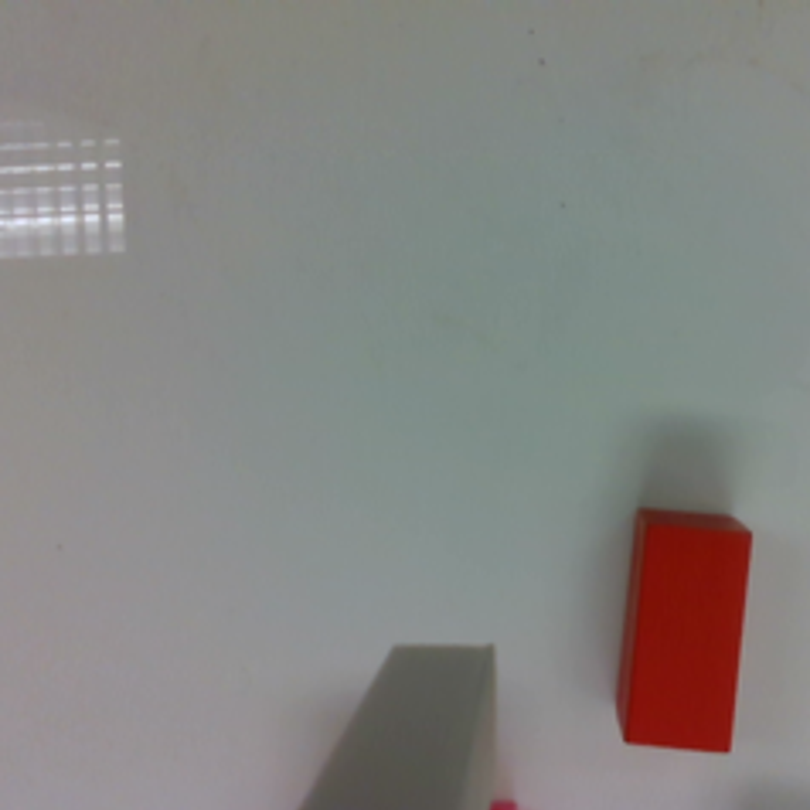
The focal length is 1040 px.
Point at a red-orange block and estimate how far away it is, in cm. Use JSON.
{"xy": [689, 559], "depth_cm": 27.5}
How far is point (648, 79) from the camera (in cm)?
29.7
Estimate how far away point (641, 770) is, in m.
0.31
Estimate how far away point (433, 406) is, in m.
0.30
